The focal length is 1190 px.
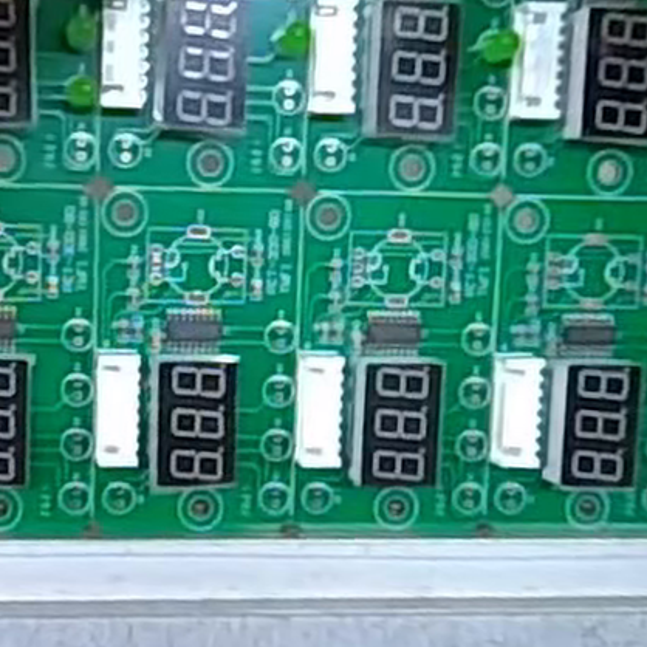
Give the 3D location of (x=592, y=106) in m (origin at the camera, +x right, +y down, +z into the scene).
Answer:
(0.046, -0.038, 0.219)

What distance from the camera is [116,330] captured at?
21.0 centimetres

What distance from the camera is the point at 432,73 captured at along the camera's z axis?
0.695 ft

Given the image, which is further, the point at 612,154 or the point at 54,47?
the point at 612,154

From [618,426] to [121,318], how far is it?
9.3 centimetres

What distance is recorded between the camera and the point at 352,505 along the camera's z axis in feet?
0.737

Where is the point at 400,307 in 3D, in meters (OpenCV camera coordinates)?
(0.014, -0.003, 0.222)

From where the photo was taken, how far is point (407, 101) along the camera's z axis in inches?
8.31

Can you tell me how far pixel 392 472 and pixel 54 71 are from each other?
0.093 meters

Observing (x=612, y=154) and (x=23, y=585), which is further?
(x=612, y=154)

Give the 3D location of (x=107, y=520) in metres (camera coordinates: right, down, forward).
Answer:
(-0.039, 0.036, 0.213)

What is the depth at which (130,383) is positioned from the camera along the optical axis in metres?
0.206

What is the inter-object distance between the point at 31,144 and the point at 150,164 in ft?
0.070

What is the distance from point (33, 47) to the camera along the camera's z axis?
7.70 inches

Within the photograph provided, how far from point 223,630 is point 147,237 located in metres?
0.071

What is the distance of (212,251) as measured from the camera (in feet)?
0.699

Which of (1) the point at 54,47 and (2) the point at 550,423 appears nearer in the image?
(1) the point at 54,47

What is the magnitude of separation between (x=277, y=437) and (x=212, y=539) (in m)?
0.022

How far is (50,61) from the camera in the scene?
202 millimetres

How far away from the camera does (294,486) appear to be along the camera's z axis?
0.221 m
